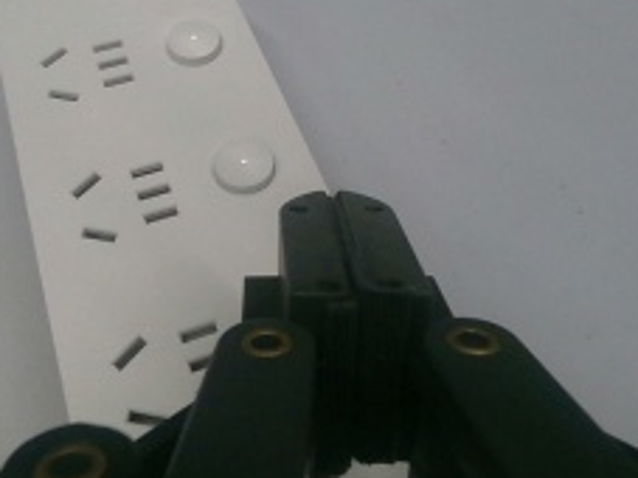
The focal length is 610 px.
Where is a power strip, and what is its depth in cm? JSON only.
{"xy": [122, 136], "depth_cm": 14.8}
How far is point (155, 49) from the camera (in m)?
0.163
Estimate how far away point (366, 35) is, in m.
0.212
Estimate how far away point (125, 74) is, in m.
0.158
